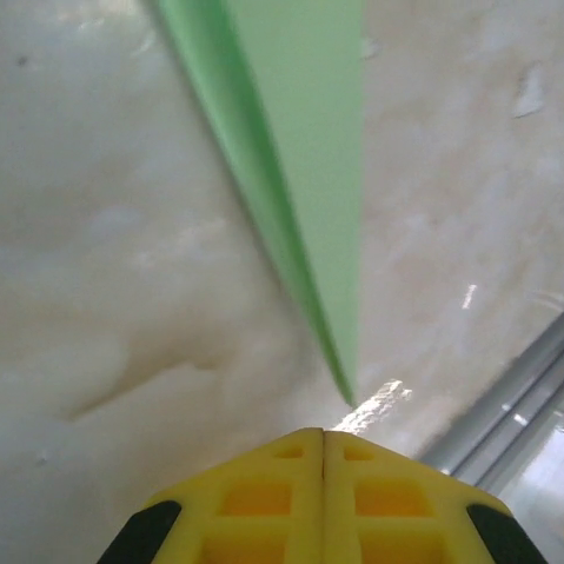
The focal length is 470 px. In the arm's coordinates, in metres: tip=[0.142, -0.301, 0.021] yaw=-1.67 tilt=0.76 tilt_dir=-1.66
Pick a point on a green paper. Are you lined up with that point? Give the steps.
Green paper: at (303, 176)
Spot straight below the gripper: (290, 428)
Error right in the image ≈ 0.001 m
Error up in the image ≈ 0.055 m
Image right, in the arm's axes = (cos(yaw), sin(yaw)) = (cos(-1.67), sin(-1.67)) = (-0.099, -0.995)
Image up, in the arm's axes = (-sin(yaw), cos(yaw)) = (0.995, -0.099)
Move = error right · image right + error up · image up = 0.001 · (-0.099, -0.995) + 0.055 · (0.995, -0.099) = (0.055, -0.006) m
Target = tip + move = (0.142, -0.301) + (0.055, -0.006) = (0.197, -0.307) m
Distance to move = √(0.055² + (-0.006)²) = 0.055 m
Lined up (within 0.02 m)? 0.055 ≥ 0.02, so no
